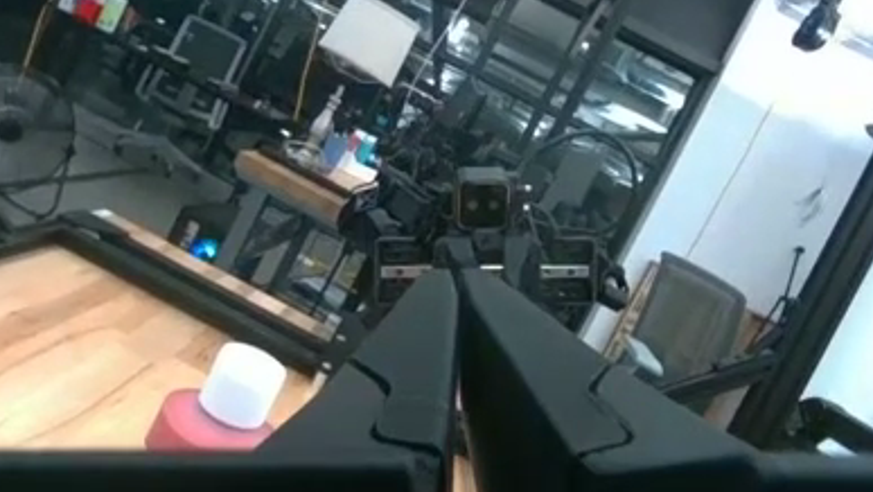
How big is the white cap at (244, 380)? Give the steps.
Actual span ≈ 2.8 cm
Edges: (226, 422), (258, 350)
Apparent span = √((258 - 226)² + (422 - 350)²) = 79 px
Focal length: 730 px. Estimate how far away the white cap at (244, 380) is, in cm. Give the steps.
Depth = focal length × actual span / apparent span = 730 × 2.8 / 79 = 25.9 cm
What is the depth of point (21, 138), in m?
2.95
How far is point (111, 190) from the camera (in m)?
3.45
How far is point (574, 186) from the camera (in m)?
3.80
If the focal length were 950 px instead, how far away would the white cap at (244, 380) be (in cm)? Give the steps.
Depth = focal length × actual span / apparent span = 950 × 2.8 / 79 = 33.7 cm
